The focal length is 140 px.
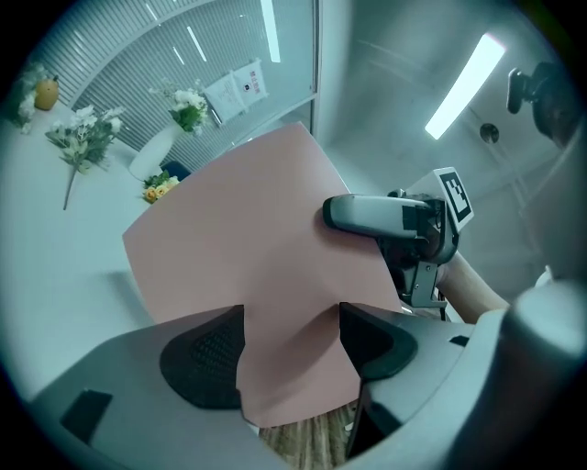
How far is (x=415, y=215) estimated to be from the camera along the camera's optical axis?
0.283 ft

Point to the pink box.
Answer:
(247, 229)

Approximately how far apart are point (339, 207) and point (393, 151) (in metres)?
3.034

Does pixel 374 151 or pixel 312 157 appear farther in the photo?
pixel 374 151

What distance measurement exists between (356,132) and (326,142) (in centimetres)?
73.1

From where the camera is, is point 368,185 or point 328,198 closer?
point 328,198

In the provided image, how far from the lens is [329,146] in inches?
91.73

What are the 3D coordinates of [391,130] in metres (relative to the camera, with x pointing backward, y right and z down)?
(-1.712, 1.686, -1.816)

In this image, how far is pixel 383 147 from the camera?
6.723 feet

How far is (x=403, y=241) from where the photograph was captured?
0.093 m

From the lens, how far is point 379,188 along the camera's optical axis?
2.058 metres

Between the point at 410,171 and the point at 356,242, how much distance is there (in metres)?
3.090

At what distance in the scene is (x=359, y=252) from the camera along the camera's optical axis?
9.7 cm

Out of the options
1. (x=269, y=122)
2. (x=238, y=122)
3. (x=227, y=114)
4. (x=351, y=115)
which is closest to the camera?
(x=227, y=114)

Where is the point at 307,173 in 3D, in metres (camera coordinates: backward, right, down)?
(-0.104, 0.012, -0.051)

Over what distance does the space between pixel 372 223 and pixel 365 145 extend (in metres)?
3.060

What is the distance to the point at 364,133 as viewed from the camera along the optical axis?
2125 mm

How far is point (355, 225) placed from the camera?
9.3 cm
